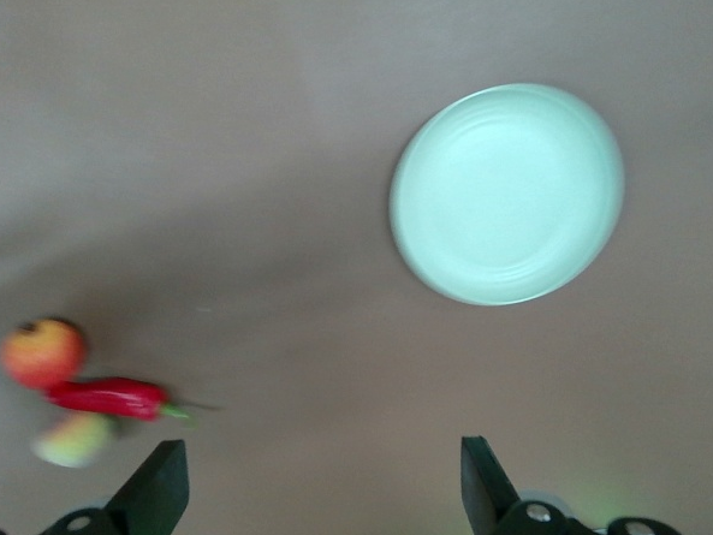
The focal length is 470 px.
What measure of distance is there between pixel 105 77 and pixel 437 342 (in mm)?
457

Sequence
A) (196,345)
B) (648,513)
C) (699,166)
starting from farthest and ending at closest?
(648,513), (196,345), (699,166)

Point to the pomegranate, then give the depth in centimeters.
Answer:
(41, 354), 51.9 centimeters

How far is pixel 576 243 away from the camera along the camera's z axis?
497 millimetres

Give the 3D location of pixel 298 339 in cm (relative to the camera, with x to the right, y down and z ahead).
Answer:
(-6.9, 8.7, 55.8)

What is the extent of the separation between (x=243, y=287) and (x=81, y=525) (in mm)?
446

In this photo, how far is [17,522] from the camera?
0.666 meters

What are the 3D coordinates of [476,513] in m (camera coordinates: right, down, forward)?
(0.034, 0.070, 0.130)

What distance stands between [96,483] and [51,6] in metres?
0.593

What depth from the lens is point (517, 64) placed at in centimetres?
45.5

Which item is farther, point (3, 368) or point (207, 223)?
point (3, 368)

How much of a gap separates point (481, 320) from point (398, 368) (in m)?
0.115

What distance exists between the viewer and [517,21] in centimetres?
44.3

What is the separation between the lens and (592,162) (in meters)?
0.470

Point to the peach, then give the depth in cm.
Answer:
[75,440], 54.7 cm

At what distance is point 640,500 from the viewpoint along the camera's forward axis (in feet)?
2.038

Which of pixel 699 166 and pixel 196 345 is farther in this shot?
pixel 196 345

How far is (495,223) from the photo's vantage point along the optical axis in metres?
0.501

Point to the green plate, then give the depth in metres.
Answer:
(510, 191), 0.491 metres

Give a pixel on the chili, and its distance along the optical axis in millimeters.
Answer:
[113, 399], 554 millimeters

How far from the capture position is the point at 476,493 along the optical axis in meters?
0.128
